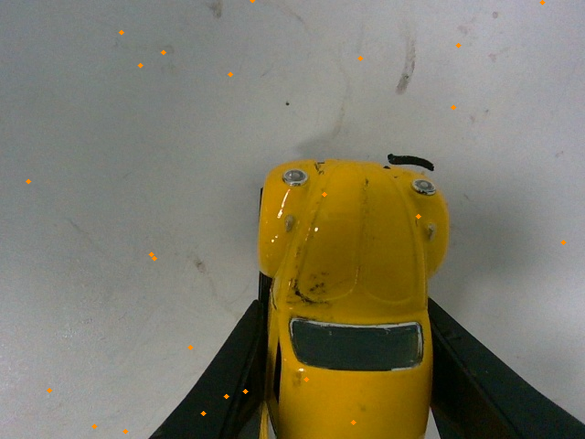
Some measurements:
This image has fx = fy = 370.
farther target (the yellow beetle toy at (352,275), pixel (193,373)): pixel (193,373)
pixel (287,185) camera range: 81 mm
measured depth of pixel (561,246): 126 mm
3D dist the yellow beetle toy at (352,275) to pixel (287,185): 24 mm
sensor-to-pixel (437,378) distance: 81 mm
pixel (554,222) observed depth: 124 mm
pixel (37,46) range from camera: 92 mm
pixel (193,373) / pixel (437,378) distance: 71 mm
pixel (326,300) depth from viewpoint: 77 mm
